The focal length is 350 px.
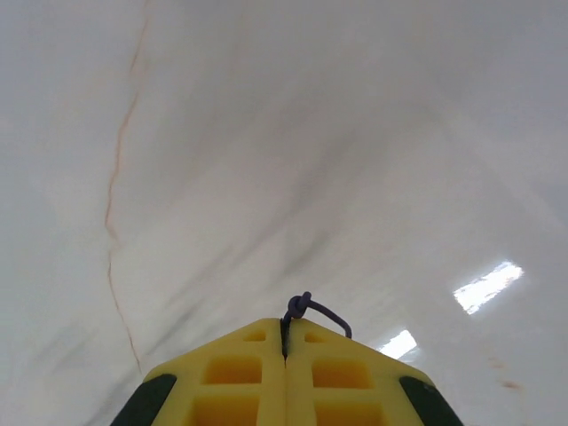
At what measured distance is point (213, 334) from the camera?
16.8cm

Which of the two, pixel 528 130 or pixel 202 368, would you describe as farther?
pixel 528 130

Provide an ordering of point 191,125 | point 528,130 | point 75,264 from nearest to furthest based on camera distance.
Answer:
point 528,130 < point 191,125 < point 75,264

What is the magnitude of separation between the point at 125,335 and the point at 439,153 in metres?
0.17

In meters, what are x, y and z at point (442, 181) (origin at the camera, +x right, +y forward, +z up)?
(0.063, 0.137, 0.012)

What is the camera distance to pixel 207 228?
160 mm

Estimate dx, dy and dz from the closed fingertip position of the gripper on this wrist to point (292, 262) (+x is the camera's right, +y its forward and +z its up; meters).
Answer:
(0.003, 0.061, 0.012)

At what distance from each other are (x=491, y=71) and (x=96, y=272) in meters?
0.20

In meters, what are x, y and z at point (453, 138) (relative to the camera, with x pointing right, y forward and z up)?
(0.066, 0.134, 0.029)

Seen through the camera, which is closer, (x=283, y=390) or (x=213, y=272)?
(x=283, y=390)

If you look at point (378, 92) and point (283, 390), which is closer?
point (283, 390)

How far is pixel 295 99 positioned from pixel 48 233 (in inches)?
5.57

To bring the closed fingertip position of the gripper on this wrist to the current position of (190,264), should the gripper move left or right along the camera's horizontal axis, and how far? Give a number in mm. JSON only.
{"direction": "left", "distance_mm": 45}

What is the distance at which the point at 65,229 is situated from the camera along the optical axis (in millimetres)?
175

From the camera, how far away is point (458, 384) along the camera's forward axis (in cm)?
15.0

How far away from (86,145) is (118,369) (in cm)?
11.7

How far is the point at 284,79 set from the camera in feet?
0.47

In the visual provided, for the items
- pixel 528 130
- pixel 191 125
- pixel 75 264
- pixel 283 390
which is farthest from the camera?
pixel 75 264

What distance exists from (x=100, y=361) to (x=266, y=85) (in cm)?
16.5

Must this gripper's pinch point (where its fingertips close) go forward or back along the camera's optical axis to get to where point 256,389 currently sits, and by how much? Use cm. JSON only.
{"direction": "back", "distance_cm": 3.4}

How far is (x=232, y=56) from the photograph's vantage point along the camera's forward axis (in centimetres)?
14.5

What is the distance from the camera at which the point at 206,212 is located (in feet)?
0.52

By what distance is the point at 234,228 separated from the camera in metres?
0.16

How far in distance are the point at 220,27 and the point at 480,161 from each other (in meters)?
0.12

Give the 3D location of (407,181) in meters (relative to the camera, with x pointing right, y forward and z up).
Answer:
(0.050, 0.140, 0.013)

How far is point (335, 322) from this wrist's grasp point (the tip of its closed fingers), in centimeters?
6.5

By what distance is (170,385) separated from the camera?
0.199 feet
